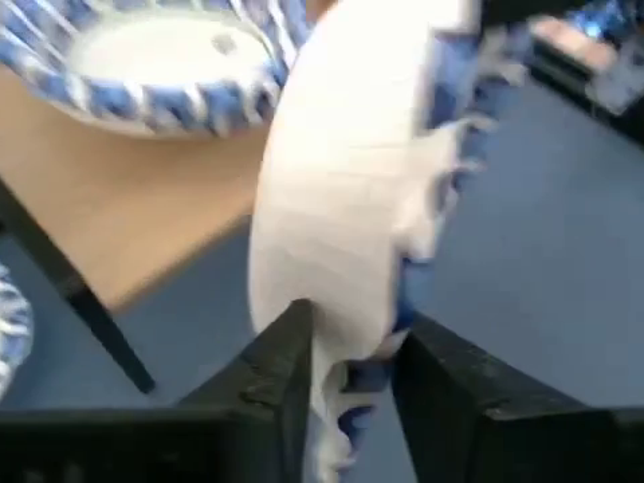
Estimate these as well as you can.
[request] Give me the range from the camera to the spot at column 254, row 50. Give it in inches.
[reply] 12.0
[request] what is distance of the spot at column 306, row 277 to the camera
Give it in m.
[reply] 0.097
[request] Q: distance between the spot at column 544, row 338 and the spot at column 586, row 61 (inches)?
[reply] 17.7
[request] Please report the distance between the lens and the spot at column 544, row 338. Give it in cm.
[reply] 42.0
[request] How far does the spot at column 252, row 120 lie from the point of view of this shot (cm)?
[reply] 23.4
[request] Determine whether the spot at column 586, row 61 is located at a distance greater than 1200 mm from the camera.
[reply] Nope.
